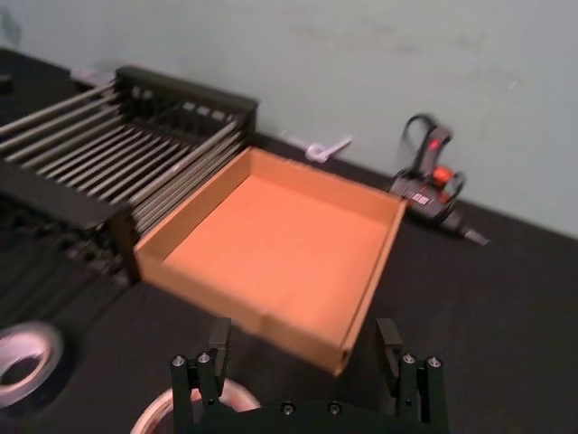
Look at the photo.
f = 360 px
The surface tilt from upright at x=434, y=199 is 55 degrees.
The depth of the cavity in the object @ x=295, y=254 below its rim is 37 mm.
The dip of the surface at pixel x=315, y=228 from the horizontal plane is 1 degree.
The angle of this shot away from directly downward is 48 degrees.
